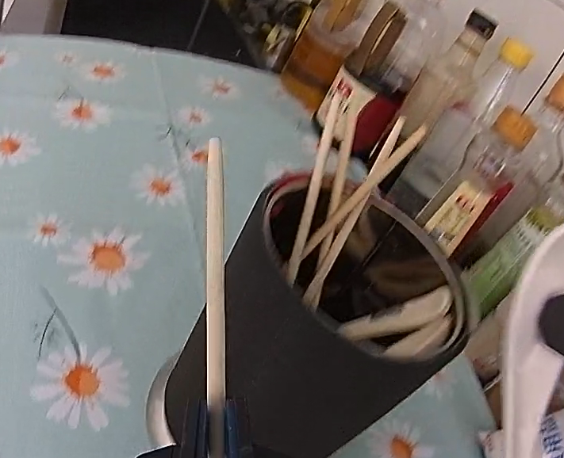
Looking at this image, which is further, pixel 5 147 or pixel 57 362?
pixel 5 147

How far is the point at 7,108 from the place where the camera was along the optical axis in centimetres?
43.0

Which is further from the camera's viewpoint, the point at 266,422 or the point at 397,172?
the point at 397,172

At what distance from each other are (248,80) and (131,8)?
0.45 metres

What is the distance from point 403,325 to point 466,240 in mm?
273

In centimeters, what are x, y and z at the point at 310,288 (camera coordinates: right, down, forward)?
(1.4, 2.9, 23.6)

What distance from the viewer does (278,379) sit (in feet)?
0.60

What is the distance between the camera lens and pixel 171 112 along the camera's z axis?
0.53 m

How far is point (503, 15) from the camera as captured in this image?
1.618 feet

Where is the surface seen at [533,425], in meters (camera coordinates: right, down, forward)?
(0.088, 0.063, 0.142)

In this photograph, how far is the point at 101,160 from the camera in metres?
0.43

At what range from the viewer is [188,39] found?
1.03 metres

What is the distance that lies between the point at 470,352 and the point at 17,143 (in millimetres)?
458

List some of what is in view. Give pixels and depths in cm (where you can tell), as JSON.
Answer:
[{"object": "floral cloth", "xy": [58, 253], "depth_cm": 33.1}, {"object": "pale chopstick", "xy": [212, 253]}, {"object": "black utensil holder", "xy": [282, 332], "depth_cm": 17.3}]

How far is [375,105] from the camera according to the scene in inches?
22.30

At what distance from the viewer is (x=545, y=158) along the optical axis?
15.57 inches

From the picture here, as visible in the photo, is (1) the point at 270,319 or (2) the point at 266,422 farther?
(2) the point at 266,422
